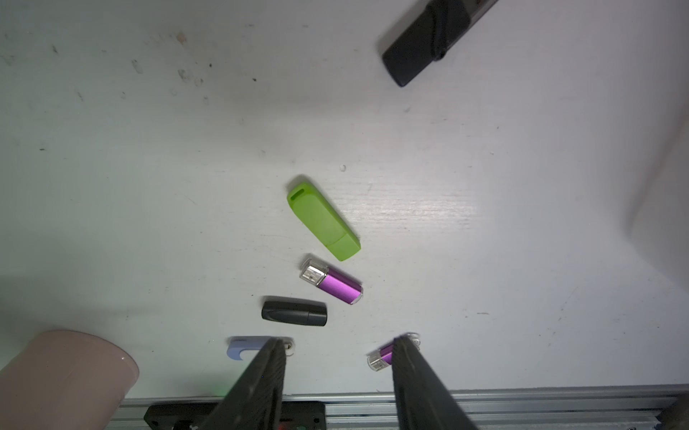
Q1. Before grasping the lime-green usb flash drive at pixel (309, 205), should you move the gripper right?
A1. No

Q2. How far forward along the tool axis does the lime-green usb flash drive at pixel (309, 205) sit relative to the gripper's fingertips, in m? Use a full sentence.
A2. The forward distance from the fingertips along the gripper's pointing direction to the lime-green usb flash drive at pixel (309, 205) is 0.069 m.

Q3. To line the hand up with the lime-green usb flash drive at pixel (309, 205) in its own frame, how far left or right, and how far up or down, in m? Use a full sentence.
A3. In the end effector's frame, pointing the fingers straight at the lime-green usb flash drive at pixel (309, 205) calls for a shift of 0.019 m to the left and 0.026 m up.

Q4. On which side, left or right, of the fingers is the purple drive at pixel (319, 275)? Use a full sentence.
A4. From the hand's current position, the purple drive at pixel (319, 275) is to the left.

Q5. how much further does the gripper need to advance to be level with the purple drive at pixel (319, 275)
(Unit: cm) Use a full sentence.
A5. Looking down the gripper's axis, the fingertips are behind the purple drive at pixel (319, 275) by 7.4 cm.

